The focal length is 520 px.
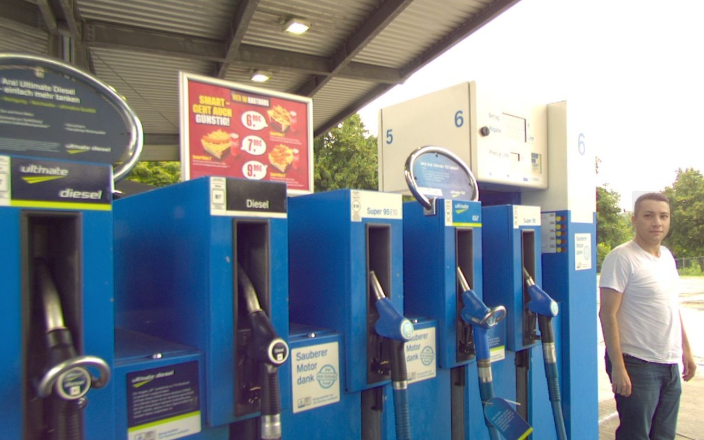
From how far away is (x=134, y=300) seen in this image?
2.29 meters

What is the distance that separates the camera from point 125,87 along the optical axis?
3.61ft

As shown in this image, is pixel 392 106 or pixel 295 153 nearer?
pixel 295 153

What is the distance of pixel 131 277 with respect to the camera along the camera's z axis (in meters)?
2.16

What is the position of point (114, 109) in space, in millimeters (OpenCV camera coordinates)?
(-481, -214, 1075)

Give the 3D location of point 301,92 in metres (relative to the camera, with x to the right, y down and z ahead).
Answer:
(-0.16, -0.39, 1.70)

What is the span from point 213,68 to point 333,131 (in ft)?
1.28

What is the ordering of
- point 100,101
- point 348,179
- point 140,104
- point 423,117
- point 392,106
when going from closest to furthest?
point 100,101 < point 140,104 < point 348,179 < point 423,117 < point 392,106

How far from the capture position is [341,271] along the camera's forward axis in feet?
6.97

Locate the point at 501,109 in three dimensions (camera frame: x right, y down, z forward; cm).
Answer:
(59, -42, 209)

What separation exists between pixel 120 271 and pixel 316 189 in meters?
1.18

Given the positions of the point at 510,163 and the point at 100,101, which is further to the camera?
the point at 510,163

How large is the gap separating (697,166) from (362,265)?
194 ft

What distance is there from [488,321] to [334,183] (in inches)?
415

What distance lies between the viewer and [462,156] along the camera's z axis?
1.90m

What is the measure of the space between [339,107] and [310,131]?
0.11 m

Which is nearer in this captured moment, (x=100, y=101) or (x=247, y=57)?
(x=100, y=101)

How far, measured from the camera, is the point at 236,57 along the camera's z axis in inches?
58.8

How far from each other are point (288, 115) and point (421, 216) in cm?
52

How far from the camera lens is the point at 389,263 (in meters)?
1.98

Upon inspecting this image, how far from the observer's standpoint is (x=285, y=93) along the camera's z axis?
5.44 feet

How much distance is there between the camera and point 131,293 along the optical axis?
2.28m

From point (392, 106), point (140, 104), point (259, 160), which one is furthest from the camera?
point (392, 106)
